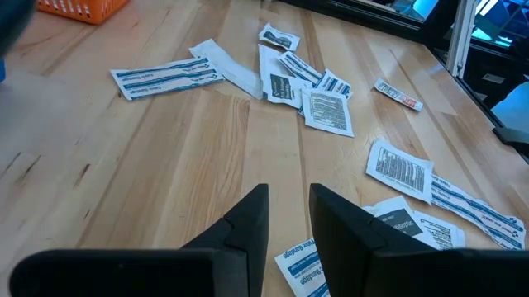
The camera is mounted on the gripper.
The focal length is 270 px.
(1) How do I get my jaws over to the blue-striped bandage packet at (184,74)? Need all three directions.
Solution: That's 8 cm left, 4 cm up and 15 cm forward.
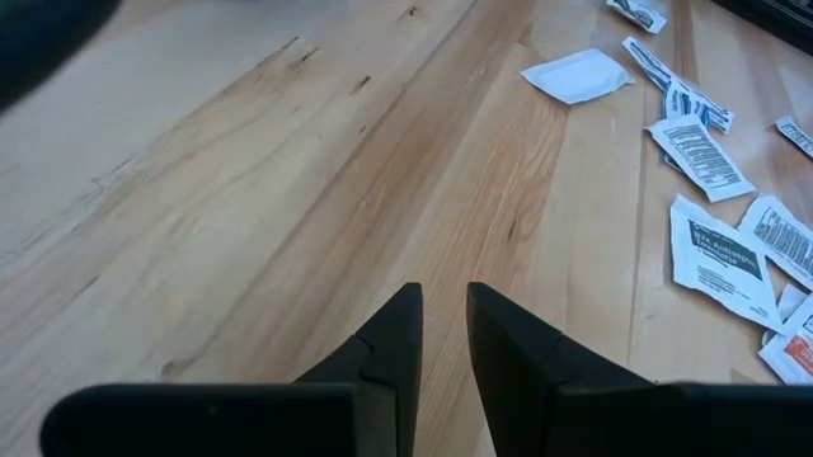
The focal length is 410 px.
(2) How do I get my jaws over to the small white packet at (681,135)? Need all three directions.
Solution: That's 15 cm right, 3 cm up and 15 cm forward.
